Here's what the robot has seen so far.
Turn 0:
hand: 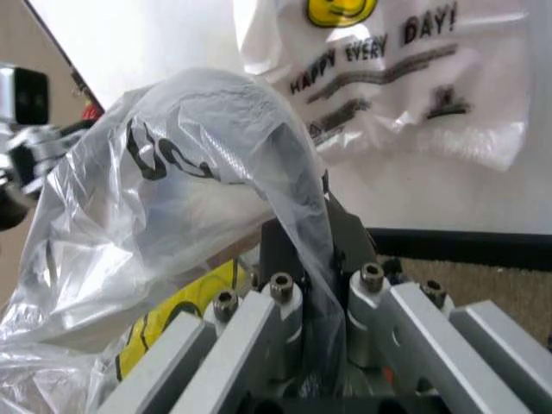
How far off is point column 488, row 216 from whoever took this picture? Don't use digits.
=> Thirty-nine centimetres.
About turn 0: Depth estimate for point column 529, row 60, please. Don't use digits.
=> Twenty-three centimetres.
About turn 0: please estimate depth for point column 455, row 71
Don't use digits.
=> Twenty-eight centimetres.
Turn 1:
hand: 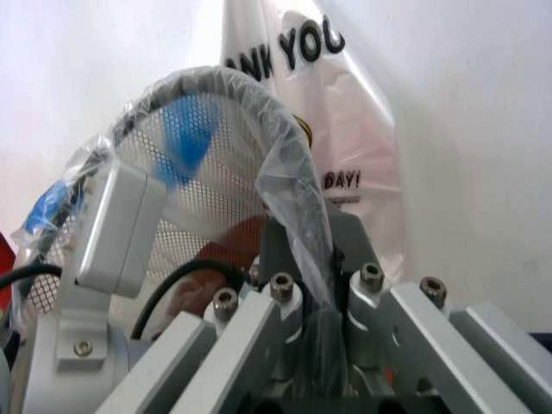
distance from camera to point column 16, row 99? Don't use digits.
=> Fifty-two centimetres.
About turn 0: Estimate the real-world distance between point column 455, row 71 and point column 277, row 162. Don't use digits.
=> Twenty-six centimetres.
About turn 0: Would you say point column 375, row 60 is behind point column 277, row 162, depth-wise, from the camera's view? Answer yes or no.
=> Yes.
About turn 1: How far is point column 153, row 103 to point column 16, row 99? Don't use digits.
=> Fifty-six centimetres.
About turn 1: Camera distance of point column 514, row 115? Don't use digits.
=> Thirty-three centimetres.
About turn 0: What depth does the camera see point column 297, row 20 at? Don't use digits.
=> Thirty-four centimetres.
